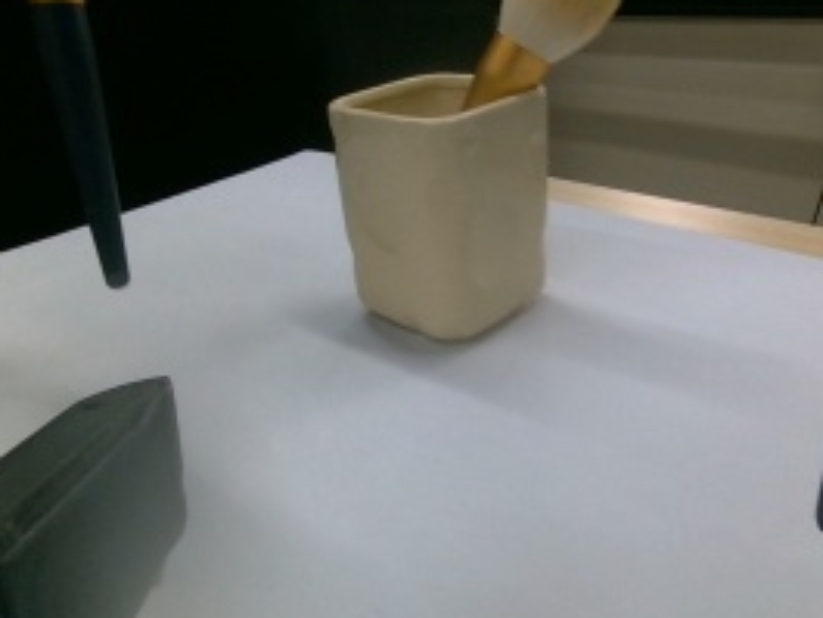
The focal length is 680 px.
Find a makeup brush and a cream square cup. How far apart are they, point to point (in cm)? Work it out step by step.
Makeup brush: at (535, 38), depth ~ 28.1 cm
Cream square cup: at (439, 163), depth ~ 27.4 cm
Offset in the image plane ~ 6.8 cm
Depth offset = 28.1 - 27.4 = 0.7 cm
Straight-line distance = sqrt(offset in the image plane**2 + depth offset**2) = sqrt(6.8**2 + 0.7**2) = 6.8 cm
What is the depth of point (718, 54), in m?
1.330
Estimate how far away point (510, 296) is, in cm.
33.0
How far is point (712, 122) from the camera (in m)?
1.397
